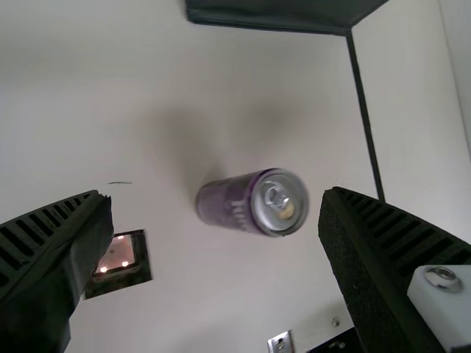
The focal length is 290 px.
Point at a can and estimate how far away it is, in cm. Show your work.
Location: (266, 201)
Edges: (252, 173), (252, 232)
Size in the image = 232 − 173 = 59 px
Physical size ≈ 4.8 cm
Distance = focal length × physical size ÷ size in the image = 290 × 4.8 ÷ 59 = 23.6 cm
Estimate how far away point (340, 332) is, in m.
0.425
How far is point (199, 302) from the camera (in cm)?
34.4
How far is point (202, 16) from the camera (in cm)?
36.4
